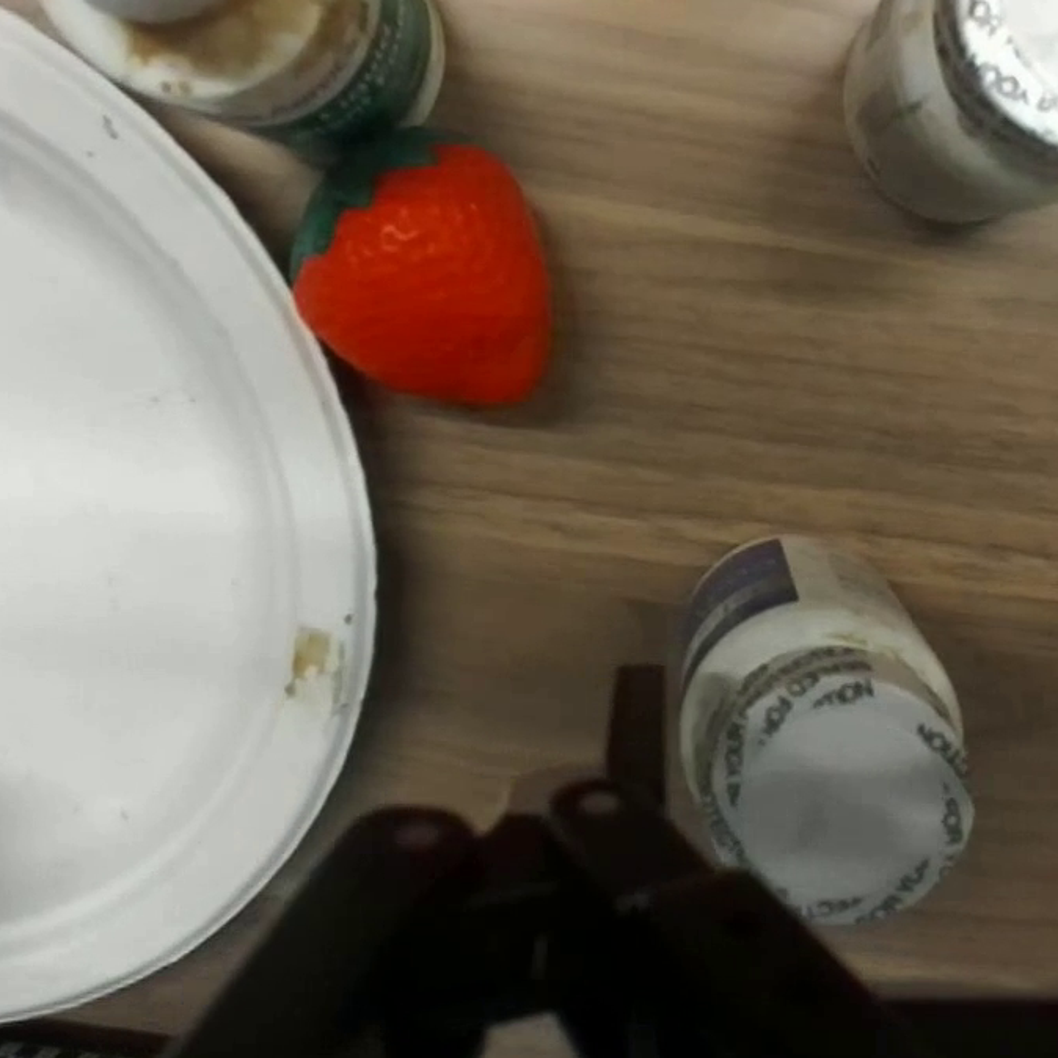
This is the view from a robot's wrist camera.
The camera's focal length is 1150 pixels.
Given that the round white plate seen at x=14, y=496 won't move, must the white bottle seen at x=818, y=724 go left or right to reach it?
left
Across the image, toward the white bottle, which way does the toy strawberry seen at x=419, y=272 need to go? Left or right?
right
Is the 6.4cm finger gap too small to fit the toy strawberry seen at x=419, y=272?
no
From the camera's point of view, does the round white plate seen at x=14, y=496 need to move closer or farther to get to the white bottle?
closer
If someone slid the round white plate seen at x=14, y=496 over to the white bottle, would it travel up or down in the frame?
down
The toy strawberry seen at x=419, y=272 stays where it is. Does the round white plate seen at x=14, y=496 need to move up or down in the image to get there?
up
